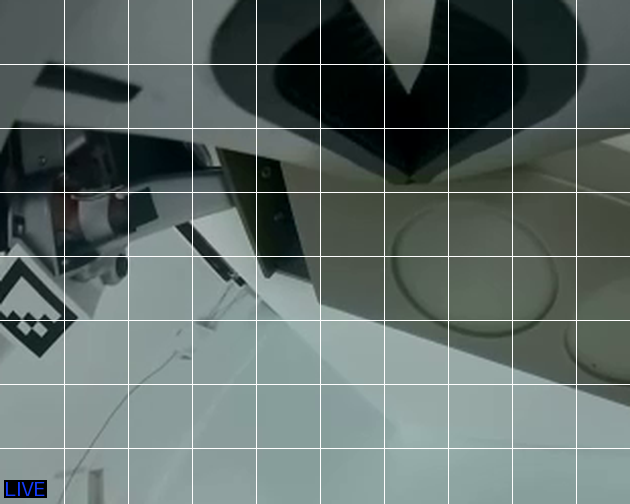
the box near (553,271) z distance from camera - 10.0 centimetres
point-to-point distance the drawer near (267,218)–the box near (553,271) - 17.7 centimetres
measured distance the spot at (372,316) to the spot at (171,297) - 201.7 centimetres
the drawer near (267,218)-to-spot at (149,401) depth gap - 125.7 centimetres
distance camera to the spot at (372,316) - 18.9 centimetres
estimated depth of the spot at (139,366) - 166.6 centimetres
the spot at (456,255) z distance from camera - 13.0 centimetres
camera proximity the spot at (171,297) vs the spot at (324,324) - the spot at (324,324)
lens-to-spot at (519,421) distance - 27.4 centimetres
